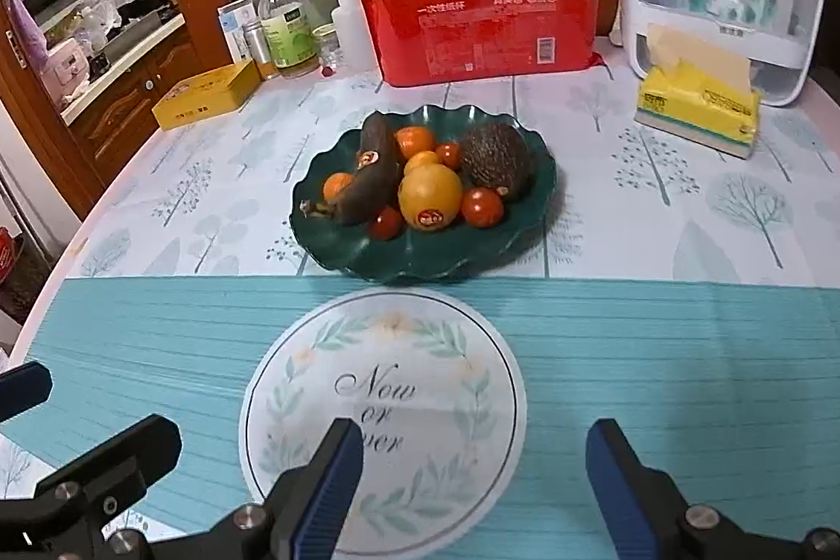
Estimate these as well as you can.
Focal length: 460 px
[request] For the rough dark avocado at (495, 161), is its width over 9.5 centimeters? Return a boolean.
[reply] false
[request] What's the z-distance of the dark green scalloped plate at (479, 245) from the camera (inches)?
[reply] approx. 14.2 inches
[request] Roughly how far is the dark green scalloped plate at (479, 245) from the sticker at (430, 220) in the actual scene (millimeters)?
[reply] approx. 44 millimeters
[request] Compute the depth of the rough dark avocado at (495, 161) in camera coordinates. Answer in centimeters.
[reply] approx. 35.6 centimeters
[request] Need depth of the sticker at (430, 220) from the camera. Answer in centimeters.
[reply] approx. 35.6 centimeters
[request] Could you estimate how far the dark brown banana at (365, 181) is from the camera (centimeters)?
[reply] approx. 34.7 centimeters
